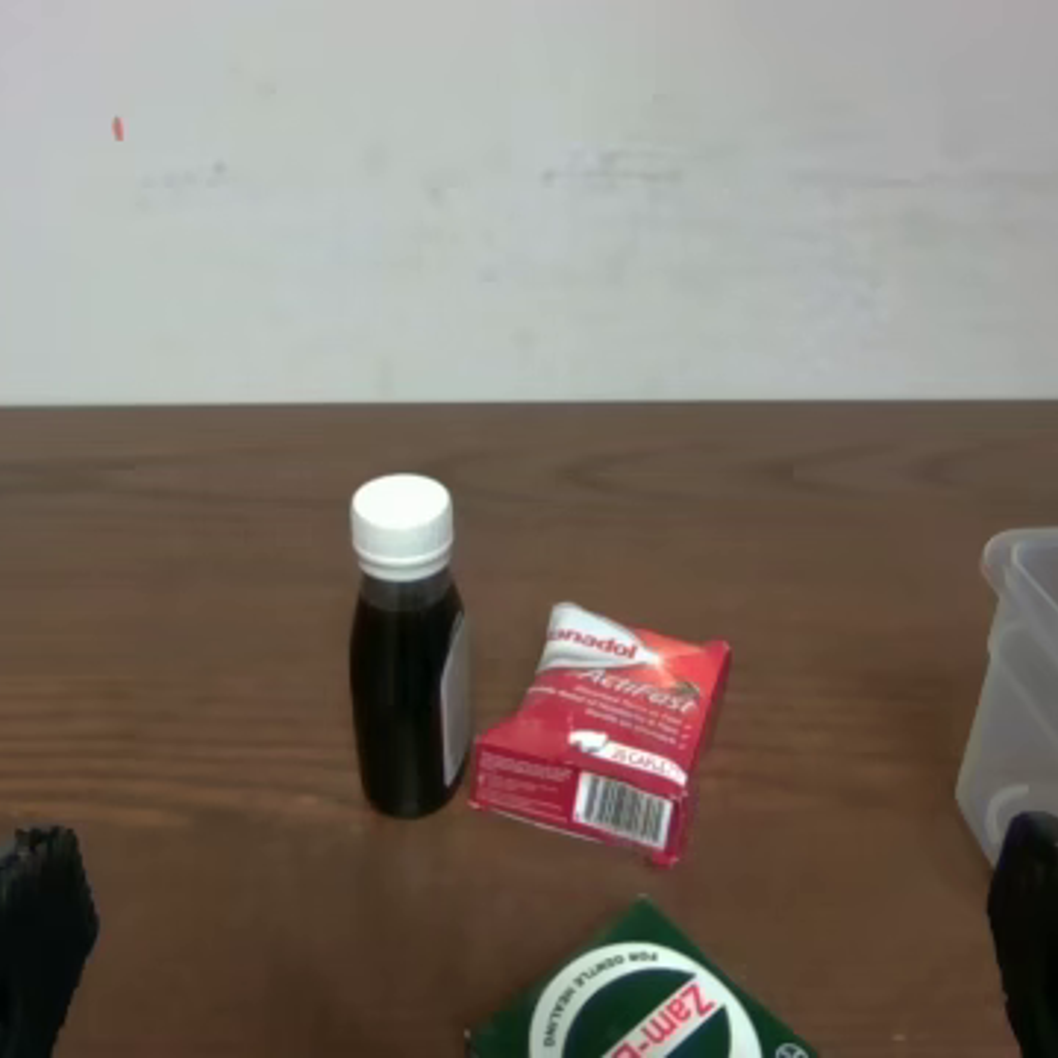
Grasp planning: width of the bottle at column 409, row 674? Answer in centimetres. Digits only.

3.6

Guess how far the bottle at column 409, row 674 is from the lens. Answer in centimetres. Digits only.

29.1

